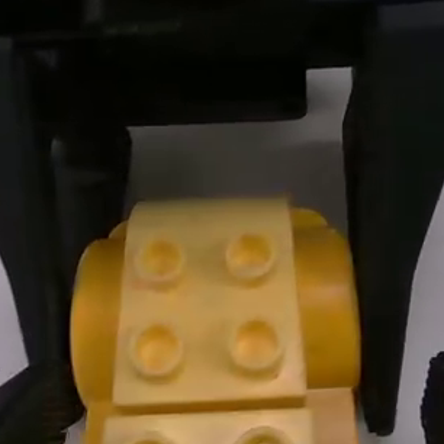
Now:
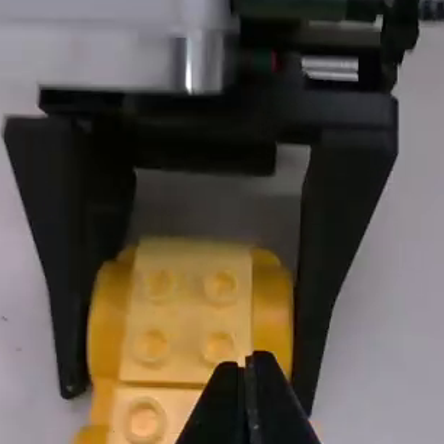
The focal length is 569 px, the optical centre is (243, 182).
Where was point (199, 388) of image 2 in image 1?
[231, 408]
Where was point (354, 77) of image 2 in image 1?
out of view
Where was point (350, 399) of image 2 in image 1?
hidden
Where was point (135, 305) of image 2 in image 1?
[128, 293]
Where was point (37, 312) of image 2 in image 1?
[13, 318]
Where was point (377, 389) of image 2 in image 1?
out of view
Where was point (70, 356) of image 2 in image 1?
[50, 373]
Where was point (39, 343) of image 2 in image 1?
[18, 357]
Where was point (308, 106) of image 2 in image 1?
out of view
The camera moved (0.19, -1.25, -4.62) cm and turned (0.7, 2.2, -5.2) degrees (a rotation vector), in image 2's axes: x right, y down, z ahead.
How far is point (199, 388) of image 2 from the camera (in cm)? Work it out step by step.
Match in image 1: (231, 408)
Lens distortion: small
Corrected for the turn = (231, 408) rotated by (-0.7, -2.2, 5.2) degrees = (188, 414)
Parallax in y = 414 - 388 = 26 px
Pixels from centre = 414 - 182 = 232 px
Depth = (focal length * move down - pixels from centre * move ahead) / parallax = (569 * (-1.25) - 232 * (-4.62)) / 26 = (-711.25 - (-1071.84)) / 26 = 360.59 / 26 = 13.9 cm
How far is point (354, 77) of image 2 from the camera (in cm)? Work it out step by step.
Match in image 1: out of view, so can't triangulate
Depth ≈ 14.9 cm
